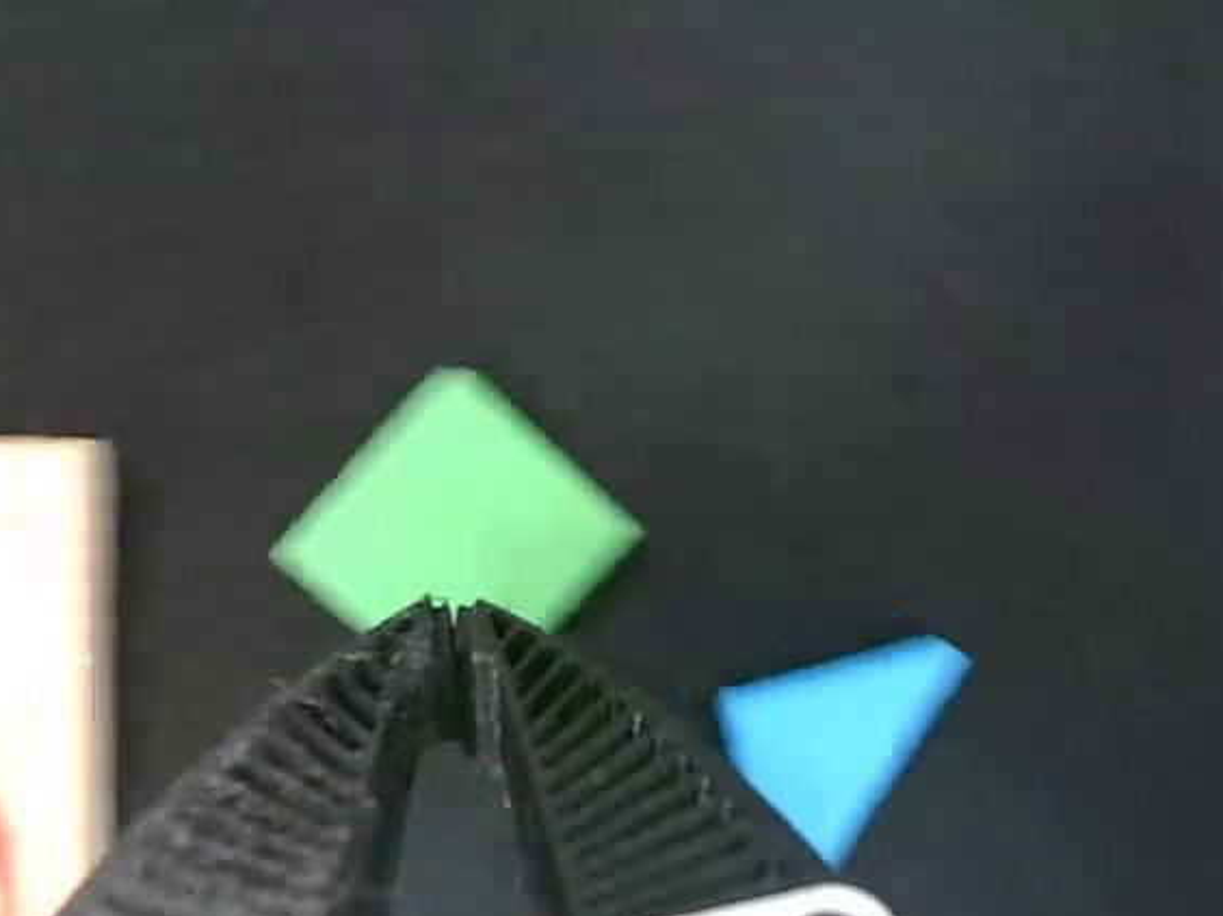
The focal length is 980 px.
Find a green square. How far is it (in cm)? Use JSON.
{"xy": [462, 507], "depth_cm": 13.7}
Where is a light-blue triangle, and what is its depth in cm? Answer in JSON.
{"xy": [821, 739], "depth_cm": 14.0}
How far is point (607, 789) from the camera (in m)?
0.095
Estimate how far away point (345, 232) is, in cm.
14.4
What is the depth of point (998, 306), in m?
0.146
